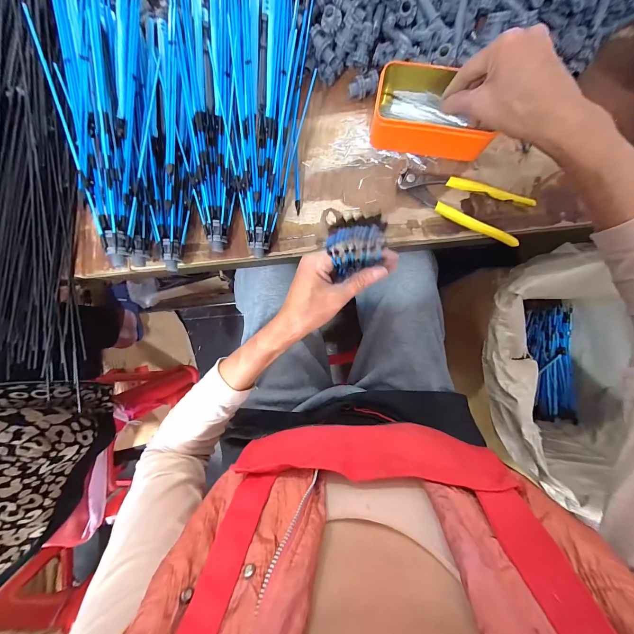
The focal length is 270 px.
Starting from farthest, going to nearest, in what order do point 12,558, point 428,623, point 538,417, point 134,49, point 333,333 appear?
point 333,333 > point 538,417 > point 12,558 > point 134,49 > point 428,623

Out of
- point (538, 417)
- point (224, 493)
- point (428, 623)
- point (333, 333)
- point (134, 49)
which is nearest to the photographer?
point (428, 623)

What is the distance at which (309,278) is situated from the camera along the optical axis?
0.923 ft

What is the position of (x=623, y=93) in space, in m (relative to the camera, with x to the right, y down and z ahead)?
(0.373, -0.273, 0.334)

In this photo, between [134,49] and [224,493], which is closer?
[224,493]

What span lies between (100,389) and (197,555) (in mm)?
637

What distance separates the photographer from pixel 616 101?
33.6 centimetres

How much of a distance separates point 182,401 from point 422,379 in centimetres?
35.4

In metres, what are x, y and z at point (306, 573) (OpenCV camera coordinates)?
(-0.006, 0.151, 0.161)

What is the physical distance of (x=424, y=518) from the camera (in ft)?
0.659

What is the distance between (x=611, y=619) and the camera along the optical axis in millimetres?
132

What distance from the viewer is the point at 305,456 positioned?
24.7 centimetres

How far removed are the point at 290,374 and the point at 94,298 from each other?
3.508 ft

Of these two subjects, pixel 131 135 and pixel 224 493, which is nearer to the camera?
pixel 224 493

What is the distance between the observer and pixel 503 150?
0.348m

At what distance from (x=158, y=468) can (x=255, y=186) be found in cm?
33.7

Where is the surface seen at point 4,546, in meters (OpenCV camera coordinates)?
(-0.541, 0.396, 0.473)

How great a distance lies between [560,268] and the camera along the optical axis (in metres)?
0.380

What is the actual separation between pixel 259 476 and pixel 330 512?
0.220 ft

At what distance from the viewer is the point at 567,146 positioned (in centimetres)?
23.2

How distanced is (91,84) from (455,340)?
673mm

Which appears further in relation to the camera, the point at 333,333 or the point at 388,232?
the point at 333,333

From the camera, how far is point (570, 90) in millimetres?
225
